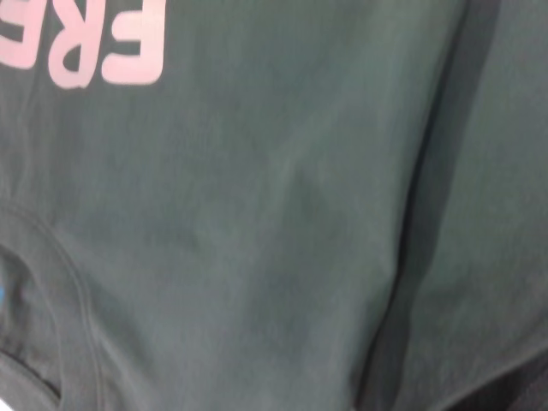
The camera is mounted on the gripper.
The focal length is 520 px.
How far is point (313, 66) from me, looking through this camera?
It's about 20.6 cm away.
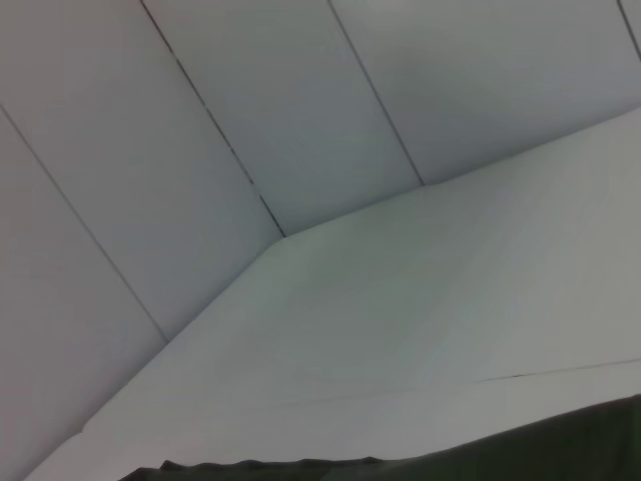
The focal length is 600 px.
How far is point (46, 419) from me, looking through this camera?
It's about 93.3 cm away.
